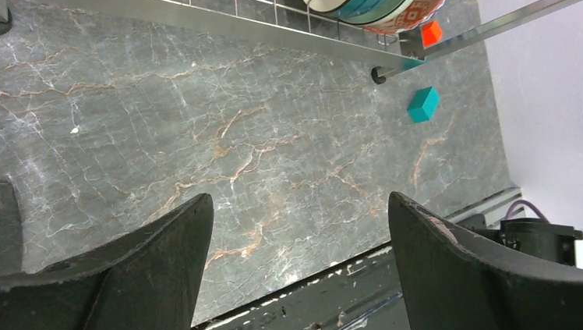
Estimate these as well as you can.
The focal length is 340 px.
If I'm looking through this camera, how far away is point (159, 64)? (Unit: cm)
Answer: 27.3 cm
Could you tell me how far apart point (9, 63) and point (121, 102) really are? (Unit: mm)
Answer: 66 mm
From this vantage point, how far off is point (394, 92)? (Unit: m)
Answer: 0.462 m
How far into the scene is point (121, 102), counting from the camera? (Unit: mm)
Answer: 254 mm
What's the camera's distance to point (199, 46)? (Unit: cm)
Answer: 29.6 cm
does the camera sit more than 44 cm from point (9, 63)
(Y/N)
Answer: N
